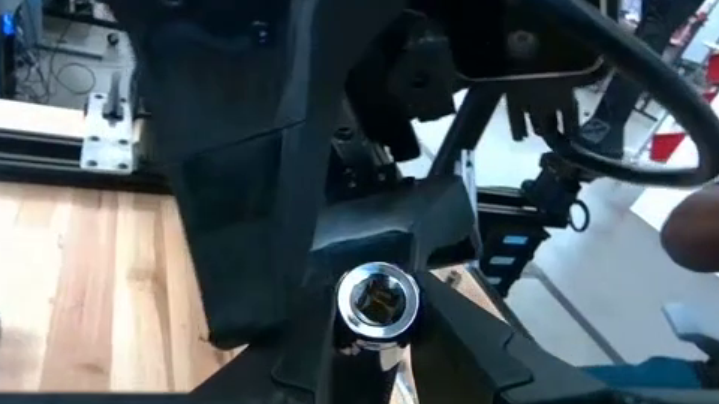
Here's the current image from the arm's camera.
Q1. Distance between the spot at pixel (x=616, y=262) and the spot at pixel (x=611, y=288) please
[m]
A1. 0.32

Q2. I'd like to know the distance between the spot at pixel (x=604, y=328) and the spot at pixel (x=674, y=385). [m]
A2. 1.44

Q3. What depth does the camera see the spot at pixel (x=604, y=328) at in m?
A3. 2.11

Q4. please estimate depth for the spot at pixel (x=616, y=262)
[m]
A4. 2.73

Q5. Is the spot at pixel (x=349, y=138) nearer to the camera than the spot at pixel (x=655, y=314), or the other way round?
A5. spot at pixel (x=349, y=138)

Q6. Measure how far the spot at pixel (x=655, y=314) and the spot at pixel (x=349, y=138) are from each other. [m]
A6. 2.70

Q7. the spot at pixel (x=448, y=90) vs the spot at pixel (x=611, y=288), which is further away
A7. spot at pixel (x=611, y=288)

